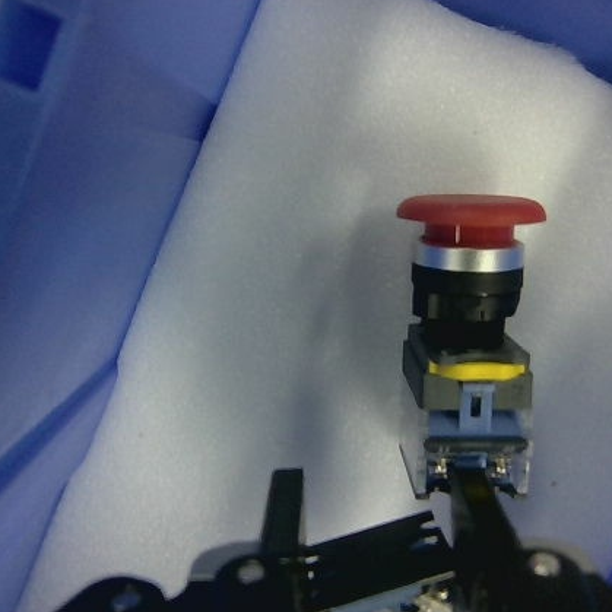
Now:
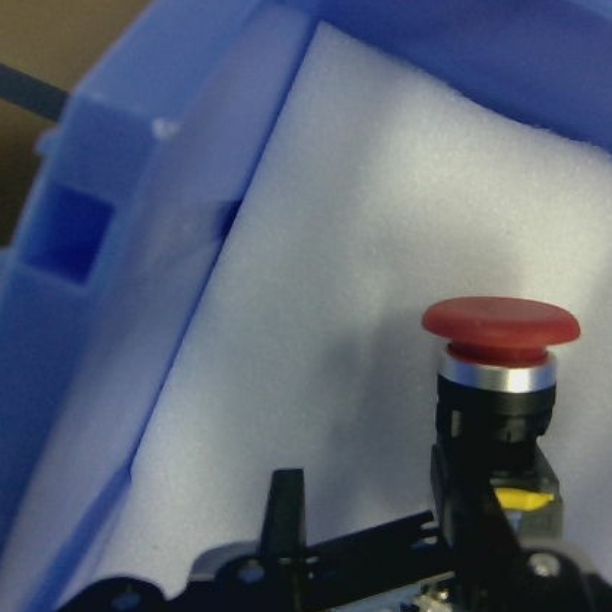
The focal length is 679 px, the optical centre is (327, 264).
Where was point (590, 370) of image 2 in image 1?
[555, 267]
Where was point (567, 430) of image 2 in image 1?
[532, 324]
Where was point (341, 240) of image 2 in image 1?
[314, 141]
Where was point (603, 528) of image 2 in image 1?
[568, 419]
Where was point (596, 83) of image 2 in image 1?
out of view
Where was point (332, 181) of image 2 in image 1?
[305, 84]
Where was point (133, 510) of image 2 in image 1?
[121, 399]
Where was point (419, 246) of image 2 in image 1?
[390, 146]
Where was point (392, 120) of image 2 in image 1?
[362, 23]
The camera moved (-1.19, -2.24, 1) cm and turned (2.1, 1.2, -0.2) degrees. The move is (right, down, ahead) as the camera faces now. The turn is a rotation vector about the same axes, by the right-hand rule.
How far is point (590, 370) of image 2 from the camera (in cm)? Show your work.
Same point in image 1: (555, 267)
Lens distortion: small
With the camera's turn undone = (555, 267) rotated by (-2.1, -1.2, 0.2) degrees = (539, 293)
Disparity in y = 293 - 370 = -77 px
Pixels from centre = 293 - 264 = 29 px
Depth = (focal length × move down - pixels from centre × move ahead) / disparity = (679 × (-2.24) - 29 × 1) / (-77) = (-1520.96 - 29) / (-77) = -1549.96 / (-77) = 20.1 cm
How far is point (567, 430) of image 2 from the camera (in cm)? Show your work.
Same point in image 1: (532, 324)
Lens distortion: small
With the camera's turn undone = (532, 324) rotated by (-2.1, -1.2, 0.2) degrees = (517, 349)
Disparity in y = 349 - 430 = -81 px
Pixels from centre = 349 - 264 = 85 px
Depth = (focal length × move down - pixels from centre × move ahead) / disparity = (679 × (-2.24) - 85 × 1) / (-81) = (-1520.96 - 85) / (-81) = -1605.96 / (-81) = 19.8 cm
